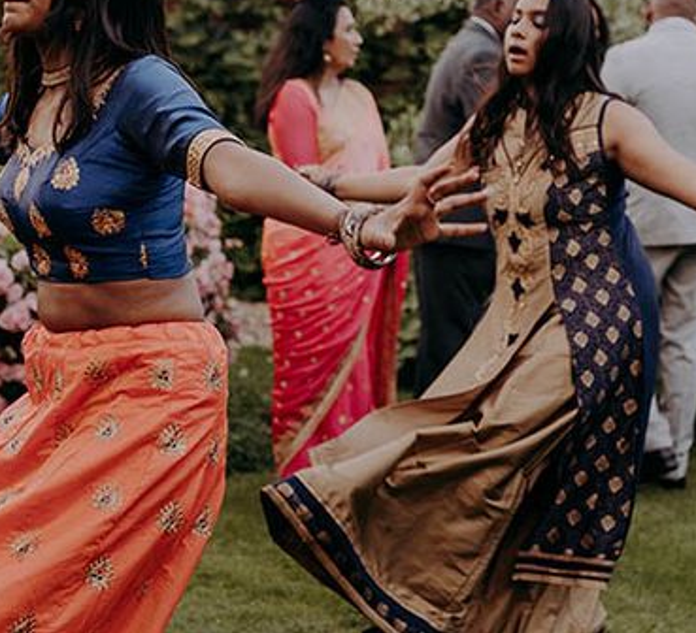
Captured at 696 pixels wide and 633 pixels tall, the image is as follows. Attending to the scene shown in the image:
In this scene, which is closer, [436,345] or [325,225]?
[325,225]

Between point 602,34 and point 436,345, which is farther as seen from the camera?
point 436,345

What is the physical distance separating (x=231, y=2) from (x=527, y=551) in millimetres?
6123

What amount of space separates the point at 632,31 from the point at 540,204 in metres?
4.44

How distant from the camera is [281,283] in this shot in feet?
19.6

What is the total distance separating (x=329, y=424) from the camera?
5944 mm

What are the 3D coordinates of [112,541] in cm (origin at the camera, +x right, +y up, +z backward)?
(-39, -37, -265)

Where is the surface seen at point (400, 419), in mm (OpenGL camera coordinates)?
(140, -275, -4397)

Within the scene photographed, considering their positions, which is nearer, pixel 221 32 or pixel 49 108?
pixel 49 108

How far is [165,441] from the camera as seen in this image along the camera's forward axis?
2706 mm

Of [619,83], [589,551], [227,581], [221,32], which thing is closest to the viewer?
[589,551]

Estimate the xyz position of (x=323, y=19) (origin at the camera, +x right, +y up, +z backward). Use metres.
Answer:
(-0.09, 1.08, -5.83)

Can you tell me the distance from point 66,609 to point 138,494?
0.70 ft

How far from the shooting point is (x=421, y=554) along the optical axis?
14.0 ft

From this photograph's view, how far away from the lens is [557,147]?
174 inches

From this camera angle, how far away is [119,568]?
2.66 metres

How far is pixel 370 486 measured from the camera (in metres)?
4.20

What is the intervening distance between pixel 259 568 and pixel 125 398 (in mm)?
2716

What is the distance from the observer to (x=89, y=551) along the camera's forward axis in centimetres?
262

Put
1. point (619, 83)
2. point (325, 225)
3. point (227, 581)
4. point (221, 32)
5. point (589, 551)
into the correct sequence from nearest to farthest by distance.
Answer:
point (325, 225), point (589, 551), point (227, 581), point (619, 83), point (221, 32)

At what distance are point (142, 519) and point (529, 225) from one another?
2067 millimetres

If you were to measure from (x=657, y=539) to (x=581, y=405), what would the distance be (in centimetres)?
166

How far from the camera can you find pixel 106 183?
2.75m
